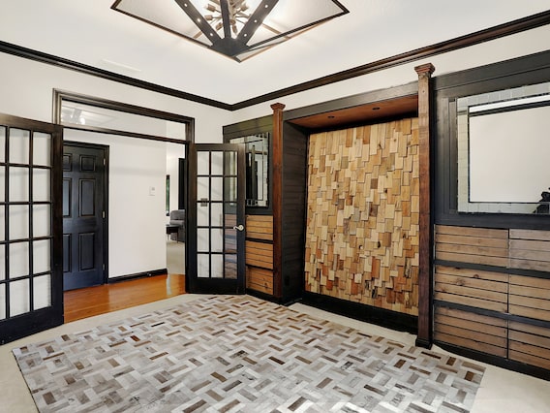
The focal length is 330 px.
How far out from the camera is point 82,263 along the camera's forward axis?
15.7 ft

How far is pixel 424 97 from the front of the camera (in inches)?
113

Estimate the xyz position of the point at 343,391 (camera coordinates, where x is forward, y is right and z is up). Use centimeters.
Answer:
(223, 47, -127)

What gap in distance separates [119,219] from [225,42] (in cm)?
371

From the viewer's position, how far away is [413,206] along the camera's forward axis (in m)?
3.36

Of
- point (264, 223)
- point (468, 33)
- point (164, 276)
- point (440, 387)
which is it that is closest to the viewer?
point (440, 387)

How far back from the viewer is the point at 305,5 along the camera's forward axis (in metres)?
2.25

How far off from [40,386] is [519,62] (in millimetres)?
4212

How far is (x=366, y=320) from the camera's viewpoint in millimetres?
3599

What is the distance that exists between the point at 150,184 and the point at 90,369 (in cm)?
345

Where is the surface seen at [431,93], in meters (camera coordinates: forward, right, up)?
(2.88, 1.39, 1.00)

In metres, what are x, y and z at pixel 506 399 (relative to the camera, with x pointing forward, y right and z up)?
(2.13, 1.53, -1.28)

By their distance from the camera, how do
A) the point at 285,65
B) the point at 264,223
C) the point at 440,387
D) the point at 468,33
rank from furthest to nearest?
the point at 264,223 → the point at 285,65 → the point at 468,33 → the point at 440,387

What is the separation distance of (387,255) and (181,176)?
305 inches

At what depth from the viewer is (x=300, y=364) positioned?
2591 mm

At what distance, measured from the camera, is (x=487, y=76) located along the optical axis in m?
2.63

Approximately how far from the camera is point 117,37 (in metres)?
2.89

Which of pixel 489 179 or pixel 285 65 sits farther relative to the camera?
pixel 285 65

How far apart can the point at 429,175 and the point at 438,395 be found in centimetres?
169

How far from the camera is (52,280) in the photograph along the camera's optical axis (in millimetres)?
3297

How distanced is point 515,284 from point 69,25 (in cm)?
413

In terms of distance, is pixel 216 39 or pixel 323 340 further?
pixel 323 340

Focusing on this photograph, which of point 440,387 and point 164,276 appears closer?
point 440,387
